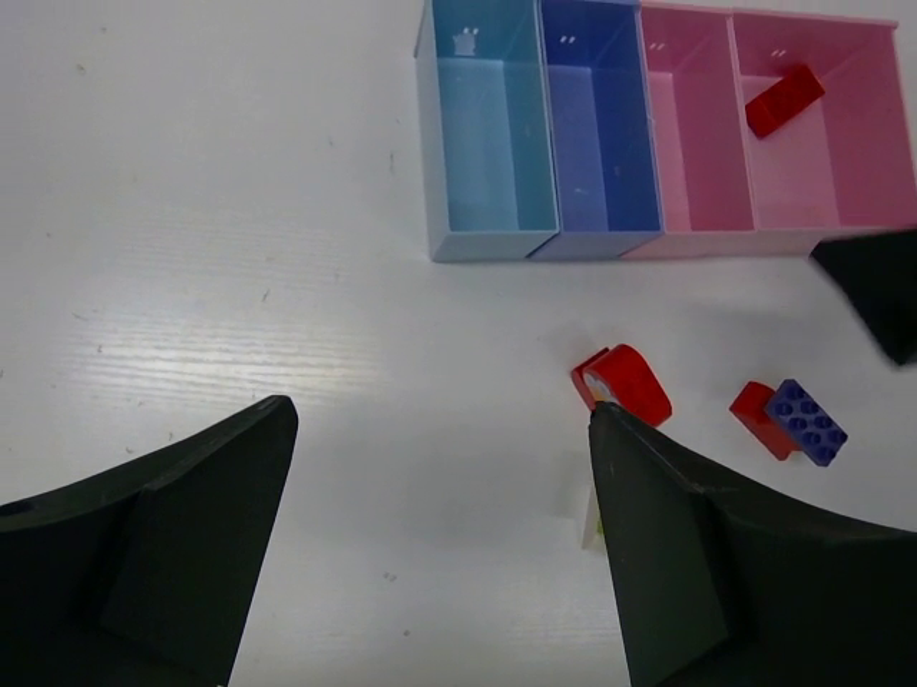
Q: To avoid the lego at (791, 407), does the gripper go right or left?
A: left
B: right
A: A
Q: Determine whether a 57 centimetres forward translation of the gripper leaves the fingertips short of the point level with the light blue bin at (485, 139).
A: Yes
B: No
A: B
Q: Looking at the picture, would you say the lego at (791, 407) is left or right of the light blue bin at (485, 139)?
A: right
B: left
A: A
Q: In screen terms, is the light blue bin at (485, 139) up or down from the lego at (791, 407)?
A: down
B: up
A: B
Q: Would moving the gripper ahead by 9 centimetres leave its fingertips short of the lego at (791, 407)?
A: Yes
B: No
A: A
